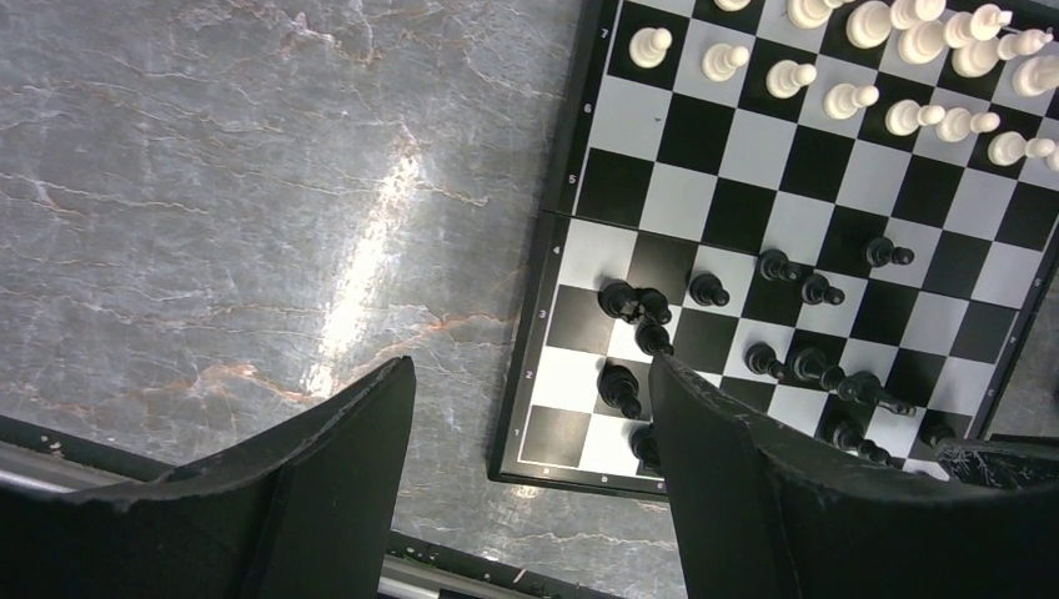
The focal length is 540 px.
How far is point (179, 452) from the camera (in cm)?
27.5
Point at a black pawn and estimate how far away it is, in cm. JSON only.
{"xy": [707, 292], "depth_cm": 26.4}
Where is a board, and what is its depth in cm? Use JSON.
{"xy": [707, 174], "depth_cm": 25.4}
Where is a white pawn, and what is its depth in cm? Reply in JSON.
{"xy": [726, 56], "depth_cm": 24.0}
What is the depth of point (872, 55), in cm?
24.9
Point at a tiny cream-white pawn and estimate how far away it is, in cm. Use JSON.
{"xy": [792, 75], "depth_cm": 24.0}
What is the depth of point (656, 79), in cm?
24.1
